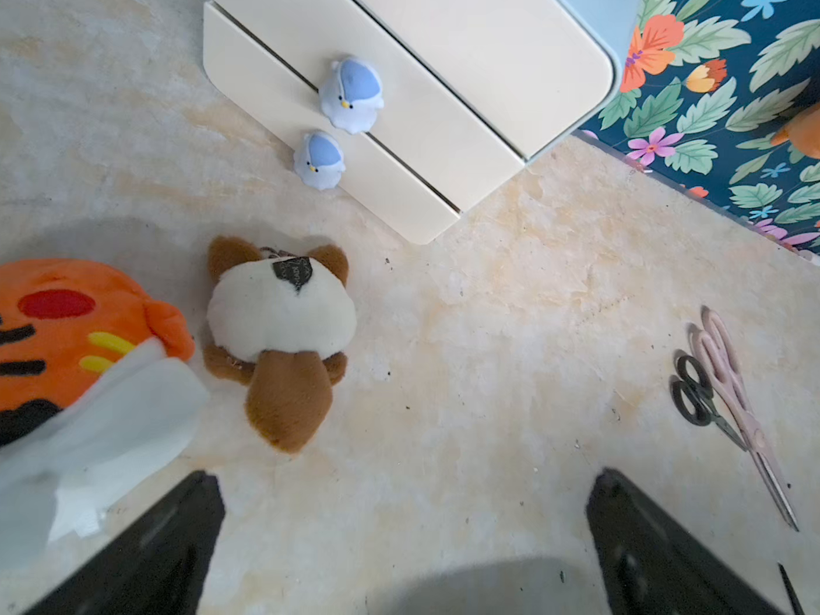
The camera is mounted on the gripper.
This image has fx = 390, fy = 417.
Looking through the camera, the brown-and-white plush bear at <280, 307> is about 188 mm away.
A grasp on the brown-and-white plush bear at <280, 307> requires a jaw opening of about 62 mm.
